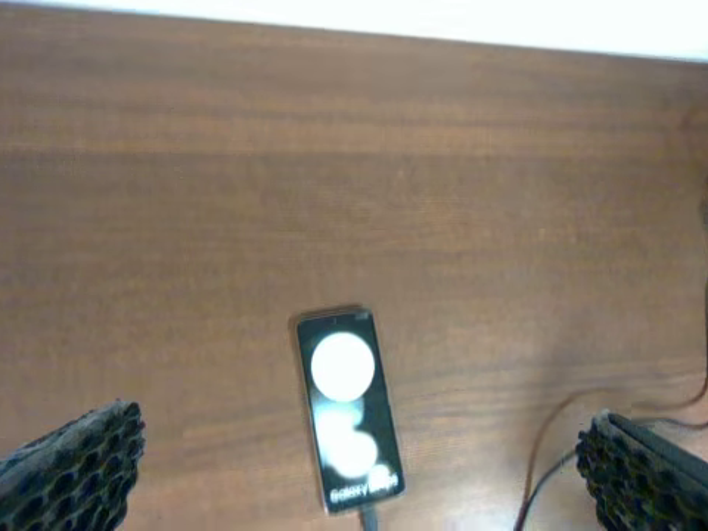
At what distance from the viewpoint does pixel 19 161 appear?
412mm

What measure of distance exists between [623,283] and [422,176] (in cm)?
25.8

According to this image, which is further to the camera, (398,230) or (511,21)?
(511,21)

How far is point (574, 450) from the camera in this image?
0.462m

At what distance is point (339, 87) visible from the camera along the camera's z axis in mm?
500

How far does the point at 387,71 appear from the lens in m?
0.519

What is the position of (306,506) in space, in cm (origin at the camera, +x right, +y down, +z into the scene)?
(-4.0, 20.0, 39.6)

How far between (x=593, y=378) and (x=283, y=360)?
31.9 cm

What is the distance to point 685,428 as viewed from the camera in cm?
49.7

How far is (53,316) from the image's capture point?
1.276 ft

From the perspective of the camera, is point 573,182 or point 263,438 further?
point 573,182

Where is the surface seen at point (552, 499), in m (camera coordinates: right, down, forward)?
(0.189, 0.222, 0.445)

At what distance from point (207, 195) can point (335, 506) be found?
293mm

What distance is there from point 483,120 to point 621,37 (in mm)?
228

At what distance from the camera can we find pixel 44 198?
40.9cm

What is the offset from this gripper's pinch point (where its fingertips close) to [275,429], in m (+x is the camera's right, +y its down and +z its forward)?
(-0.069, 0.105, 0.310)

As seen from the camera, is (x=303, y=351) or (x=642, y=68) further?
(x=642, y=68)

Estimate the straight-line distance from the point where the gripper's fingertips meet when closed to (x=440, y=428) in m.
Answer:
0.369

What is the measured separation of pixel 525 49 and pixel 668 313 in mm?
355

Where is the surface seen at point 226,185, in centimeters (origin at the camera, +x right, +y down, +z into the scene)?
(-11.8, -7.4, 44.8)

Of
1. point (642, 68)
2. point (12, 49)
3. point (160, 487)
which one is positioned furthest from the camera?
point (642, 68)

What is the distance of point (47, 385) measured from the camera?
14.81 inches

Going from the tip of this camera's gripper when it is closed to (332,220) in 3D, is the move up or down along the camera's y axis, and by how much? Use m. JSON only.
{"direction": "up", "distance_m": 0.077}

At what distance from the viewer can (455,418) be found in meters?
0.443

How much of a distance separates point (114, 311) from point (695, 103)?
2.432 feet

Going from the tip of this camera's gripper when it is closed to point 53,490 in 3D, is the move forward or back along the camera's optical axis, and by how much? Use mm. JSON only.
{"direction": "back", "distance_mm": 22}

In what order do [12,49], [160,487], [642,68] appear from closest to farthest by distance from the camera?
[160,487]
[12,49]
[642,68]
